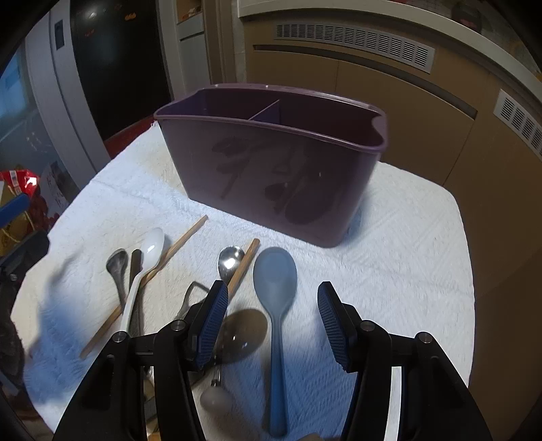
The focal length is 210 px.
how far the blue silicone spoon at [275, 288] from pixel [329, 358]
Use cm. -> 6.8 cm
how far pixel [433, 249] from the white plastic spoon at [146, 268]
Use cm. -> 29.4 cm
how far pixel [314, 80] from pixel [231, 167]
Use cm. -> 67.7 cm
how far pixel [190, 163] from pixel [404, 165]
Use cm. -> 62.5 cm
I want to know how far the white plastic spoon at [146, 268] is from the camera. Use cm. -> 16.7 cm
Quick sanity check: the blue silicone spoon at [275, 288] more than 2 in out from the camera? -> Yes
